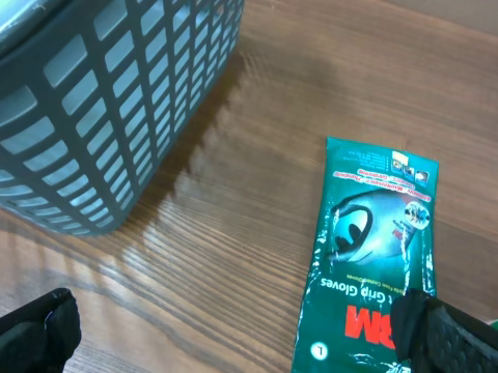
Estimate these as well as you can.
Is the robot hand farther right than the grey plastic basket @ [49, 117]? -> Yep
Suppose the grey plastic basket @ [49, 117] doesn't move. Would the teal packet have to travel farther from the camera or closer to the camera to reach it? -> closer
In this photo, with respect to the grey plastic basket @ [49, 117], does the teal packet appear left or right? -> right
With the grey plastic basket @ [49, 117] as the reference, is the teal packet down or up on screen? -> down
